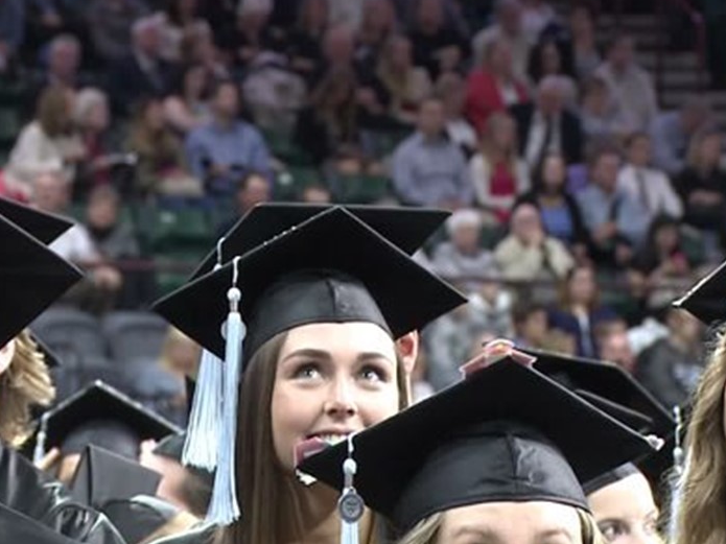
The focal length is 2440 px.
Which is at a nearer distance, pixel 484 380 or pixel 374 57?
pixel 484 380

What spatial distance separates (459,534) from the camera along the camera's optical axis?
3.77 m

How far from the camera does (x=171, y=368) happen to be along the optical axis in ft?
32.0

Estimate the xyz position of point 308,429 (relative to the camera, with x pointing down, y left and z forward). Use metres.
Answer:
(0.28, 0.10, 4.27)

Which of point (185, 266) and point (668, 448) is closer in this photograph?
point (668, 448)

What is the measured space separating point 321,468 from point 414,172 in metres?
9.35

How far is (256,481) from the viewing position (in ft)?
14.3

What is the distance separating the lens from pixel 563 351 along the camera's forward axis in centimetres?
1085

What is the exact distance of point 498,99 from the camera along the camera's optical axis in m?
14.3

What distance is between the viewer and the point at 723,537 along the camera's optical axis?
4111 mm

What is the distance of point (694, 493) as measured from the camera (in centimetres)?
412

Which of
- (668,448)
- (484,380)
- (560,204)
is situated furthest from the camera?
(560,204)

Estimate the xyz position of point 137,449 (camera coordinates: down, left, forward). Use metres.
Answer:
(0.50, 0.64, 6.87)

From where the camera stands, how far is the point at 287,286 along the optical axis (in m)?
4.56

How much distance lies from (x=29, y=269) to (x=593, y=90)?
11.0 meters

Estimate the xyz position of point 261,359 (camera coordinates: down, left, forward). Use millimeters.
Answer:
(160, 184, 4435)

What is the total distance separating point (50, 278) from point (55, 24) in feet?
33.0

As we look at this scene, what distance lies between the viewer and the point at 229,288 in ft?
15.1

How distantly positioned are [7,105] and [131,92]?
71 cm

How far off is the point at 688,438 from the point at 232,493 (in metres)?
0.81

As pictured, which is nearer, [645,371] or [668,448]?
[668,448]

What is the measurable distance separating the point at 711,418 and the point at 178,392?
233 inches

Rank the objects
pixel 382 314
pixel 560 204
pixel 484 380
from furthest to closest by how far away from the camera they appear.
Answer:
pixel 560 204 → pixel 382 314 → pixel 484 380
